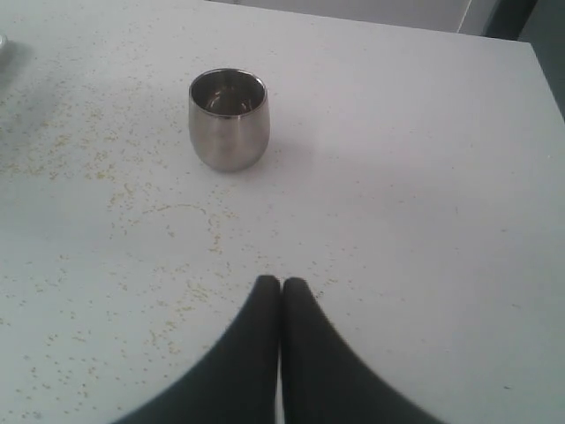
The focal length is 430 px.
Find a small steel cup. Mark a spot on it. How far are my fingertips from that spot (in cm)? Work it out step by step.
Where the fingertips would meet: pixel (279, 308), depth ~ 12.0 cm
Small steel cup: pixel (228, 103), depth ~ 40.6 cm
Forward = object depth - fingertip depth = 40.6 - 12.0 = 28.6 cm
Right of the fingertips ~ -4.9 cm
Down from the fingertips ~ -11.5 cm
Straight-line distance = sqrt(forward**2 + right**2 + down**2) = sqrt(28.6**2 + (-4.9)**2 + (-11.5)**2) = 31.2 cm
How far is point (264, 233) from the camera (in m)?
0.372
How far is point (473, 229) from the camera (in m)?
0.388
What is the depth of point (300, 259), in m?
0.358
